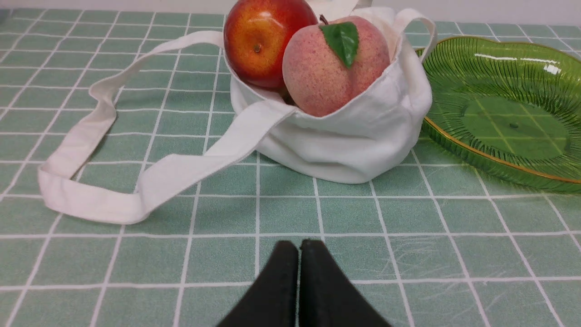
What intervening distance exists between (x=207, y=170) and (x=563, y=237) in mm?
270

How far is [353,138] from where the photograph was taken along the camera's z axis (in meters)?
0.29

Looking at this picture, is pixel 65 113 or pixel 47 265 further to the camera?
pixel 65 113

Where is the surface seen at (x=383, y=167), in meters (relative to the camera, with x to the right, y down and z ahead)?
(0.070, -0.001, 0.315)

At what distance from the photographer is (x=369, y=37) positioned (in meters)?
0.27

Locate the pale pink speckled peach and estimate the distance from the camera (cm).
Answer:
(335,68), 26.3 cm

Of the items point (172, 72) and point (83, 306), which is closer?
point (83, 306)

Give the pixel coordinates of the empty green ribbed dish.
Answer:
(508, 113)

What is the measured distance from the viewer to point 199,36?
366 millimetres

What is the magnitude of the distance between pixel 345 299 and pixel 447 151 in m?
0.33

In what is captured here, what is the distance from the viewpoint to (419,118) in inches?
11.84

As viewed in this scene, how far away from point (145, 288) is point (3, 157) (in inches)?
7.29

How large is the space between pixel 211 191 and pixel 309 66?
0.13m

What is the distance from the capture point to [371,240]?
298mm

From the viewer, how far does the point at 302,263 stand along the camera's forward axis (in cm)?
10.3

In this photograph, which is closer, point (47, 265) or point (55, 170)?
point (47, 265)

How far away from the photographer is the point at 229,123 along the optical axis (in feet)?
1.29

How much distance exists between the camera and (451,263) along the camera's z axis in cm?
28.8

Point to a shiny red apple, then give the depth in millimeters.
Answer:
[265,38], 313 millimeters

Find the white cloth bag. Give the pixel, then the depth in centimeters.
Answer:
(349,136), 29.3 centimeters

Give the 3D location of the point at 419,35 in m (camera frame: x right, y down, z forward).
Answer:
(0.178, -0.187, 0.578)
